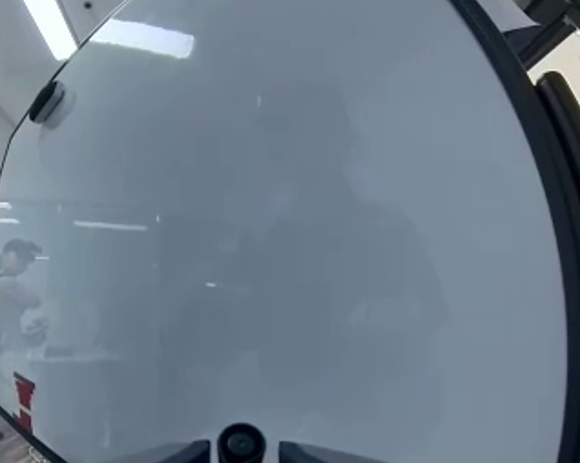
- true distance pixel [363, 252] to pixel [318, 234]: 1.2 in
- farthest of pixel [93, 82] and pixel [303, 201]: pixel [93, 82]
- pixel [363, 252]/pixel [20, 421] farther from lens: pixel [20, 421]
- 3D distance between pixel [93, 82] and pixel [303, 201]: 19.9 in
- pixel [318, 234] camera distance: 6.8 in
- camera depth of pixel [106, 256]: 10.0 in
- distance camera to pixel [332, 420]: 5.2 in
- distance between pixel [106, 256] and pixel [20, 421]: 16.2 in
